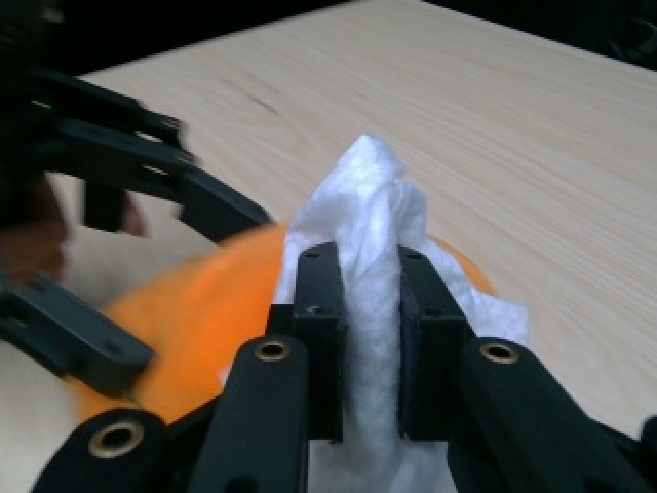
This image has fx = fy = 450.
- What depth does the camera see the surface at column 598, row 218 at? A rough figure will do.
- Roughly 29 centimeters from the viewpoint.
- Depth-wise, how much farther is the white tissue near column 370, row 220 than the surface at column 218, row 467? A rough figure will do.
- It's 5 centimeters farther away.
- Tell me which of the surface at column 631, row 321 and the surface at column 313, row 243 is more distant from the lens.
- The surface at column 631, row 321, I'd say.
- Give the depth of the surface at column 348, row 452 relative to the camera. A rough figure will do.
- It's about 8 centimeters away.
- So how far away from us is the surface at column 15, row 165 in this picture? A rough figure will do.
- I'd say 15 centimeters.
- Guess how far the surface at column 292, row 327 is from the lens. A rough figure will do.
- Looks like 7 centimeters.
